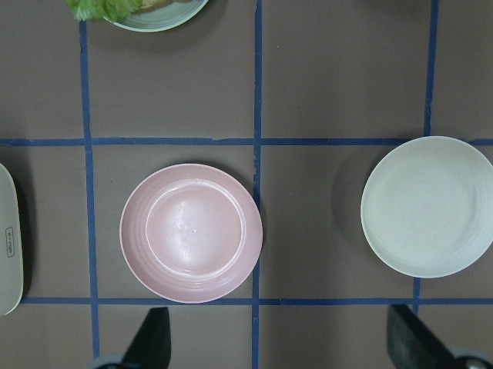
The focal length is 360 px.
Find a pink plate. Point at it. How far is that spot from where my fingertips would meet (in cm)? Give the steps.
Where the fingertips would meet: pixel (276, 313), depth ~ 16.0 cm
Pink plate: pixel (190, 223), depth ~ 52.9 cm
Forward = object depth - fingertip depth = 52.9 - 16.0 = 36.9 cm
Right of the fingertips ~ -9.8 cm
Down from the fingertips ~ -0.2 cm
Straight-line distance = sqrt(forward**2 + right**2 + down**2) = sqrt(36.9**2 + (-9.8)**2 + (-0.2)**2) = 38.2 cm
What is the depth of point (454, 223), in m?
0.524
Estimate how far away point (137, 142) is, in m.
0.516
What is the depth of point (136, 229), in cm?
52.2
